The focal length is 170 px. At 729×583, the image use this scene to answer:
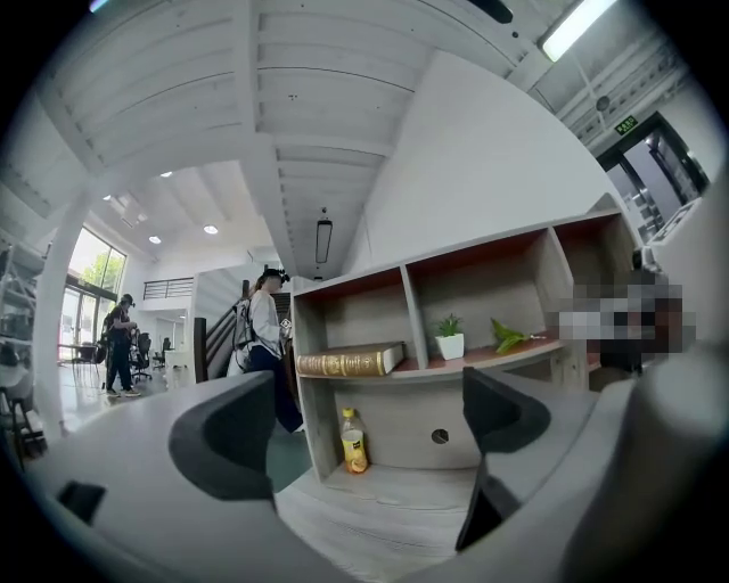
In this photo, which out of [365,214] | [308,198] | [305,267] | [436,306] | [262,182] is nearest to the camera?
[436,306]

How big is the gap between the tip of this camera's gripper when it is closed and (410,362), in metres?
0.286

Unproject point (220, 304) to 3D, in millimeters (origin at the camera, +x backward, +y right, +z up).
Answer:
(-2793, -2920, -310)

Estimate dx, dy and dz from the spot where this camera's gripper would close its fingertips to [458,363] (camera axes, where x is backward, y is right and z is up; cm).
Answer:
(-16.5, 15.6, -8.2)

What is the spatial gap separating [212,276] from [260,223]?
6.104 ft

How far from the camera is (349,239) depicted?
307.2 cm

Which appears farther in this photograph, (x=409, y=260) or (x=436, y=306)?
(x=436, y=306)

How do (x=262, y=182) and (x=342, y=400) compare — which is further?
(x=262, y=182)

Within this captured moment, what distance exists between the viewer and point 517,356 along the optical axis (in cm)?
22.2

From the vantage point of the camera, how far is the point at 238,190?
267.2 cm

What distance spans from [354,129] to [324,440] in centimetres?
200.0

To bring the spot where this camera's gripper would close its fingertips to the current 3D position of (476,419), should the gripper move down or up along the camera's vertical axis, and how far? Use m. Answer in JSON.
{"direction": "down", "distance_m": 0.023}

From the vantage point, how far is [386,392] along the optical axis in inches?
16.84

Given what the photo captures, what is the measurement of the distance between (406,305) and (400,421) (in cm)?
32.4

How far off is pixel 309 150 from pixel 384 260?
136.5 centimetres

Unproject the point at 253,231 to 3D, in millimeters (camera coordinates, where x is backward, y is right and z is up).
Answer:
(-4015, -3079, 1548)

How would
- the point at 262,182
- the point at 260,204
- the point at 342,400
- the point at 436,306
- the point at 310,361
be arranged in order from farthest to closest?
the point at 260,204 > the point at 262,182 > the point at 342,400 > the point at 436,306 > the point at 310,361

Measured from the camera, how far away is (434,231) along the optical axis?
1.021 metres

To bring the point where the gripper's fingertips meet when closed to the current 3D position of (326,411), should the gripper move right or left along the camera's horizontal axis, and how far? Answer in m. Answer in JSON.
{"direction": "left", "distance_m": 0.130}

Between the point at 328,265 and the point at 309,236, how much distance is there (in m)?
1.272

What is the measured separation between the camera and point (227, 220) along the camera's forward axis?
3331 mm

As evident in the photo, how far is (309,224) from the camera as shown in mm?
2504

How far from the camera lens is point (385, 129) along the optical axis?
123.0 centimetres

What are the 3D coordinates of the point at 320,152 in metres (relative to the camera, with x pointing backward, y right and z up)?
(-1.420, -0.471, 1.373)

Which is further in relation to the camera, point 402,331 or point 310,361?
point 402,331

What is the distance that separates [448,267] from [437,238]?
702 mm

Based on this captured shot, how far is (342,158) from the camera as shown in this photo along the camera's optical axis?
154.2cm
